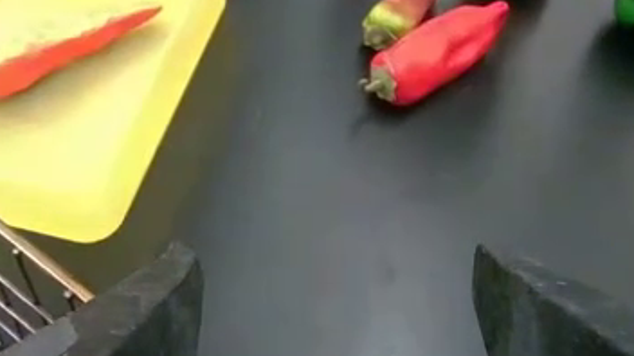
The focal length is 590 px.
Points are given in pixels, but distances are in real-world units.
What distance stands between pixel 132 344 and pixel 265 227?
0.891 feet

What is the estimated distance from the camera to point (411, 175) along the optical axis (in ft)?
1.218

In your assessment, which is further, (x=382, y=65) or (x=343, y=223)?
(x=382, y=65)

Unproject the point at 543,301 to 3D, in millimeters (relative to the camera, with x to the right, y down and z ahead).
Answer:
(31, 17, 83)

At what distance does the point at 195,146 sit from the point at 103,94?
0.257 feet

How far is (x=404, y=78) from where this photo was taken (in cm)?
38.2

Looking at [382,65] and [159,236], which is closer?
[159,236]

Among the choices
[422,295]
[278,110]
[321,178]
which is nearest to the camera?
[422,295]

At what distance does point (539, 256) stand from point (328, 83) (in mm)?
178

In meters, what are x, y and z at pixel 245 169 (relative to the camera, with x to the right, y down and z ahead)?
(-0.045, -0.005, 0.363)

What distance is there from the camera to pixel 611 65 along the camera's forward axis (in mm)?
446

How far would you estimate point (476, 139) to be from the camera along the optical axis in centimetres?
39.3

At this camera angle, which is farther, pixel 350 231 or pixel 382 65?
pixel 382 65

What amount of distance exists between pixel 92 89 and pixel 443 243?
9.91 inches

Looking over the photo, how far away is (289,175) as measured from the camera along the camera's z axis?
0.364 m

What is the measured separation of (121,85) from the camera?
1.295 feet

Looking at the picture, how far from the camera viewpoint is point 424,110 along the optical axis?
0.404 meters

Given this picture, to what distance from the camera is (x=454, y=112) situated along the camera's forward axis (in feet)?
1.330

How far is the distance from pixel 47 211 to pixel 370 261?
17.5 cm

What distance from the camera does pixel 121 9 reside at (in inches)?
16.01

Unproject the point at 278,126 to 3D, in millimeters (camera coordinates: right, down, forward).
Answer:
(-26, -34, 386)

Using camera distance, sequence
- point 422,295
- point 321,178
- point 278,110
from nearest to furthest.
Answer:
point 422,295
point 321,178
point 278,110

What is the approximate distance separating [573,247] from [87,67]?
33.8 cm
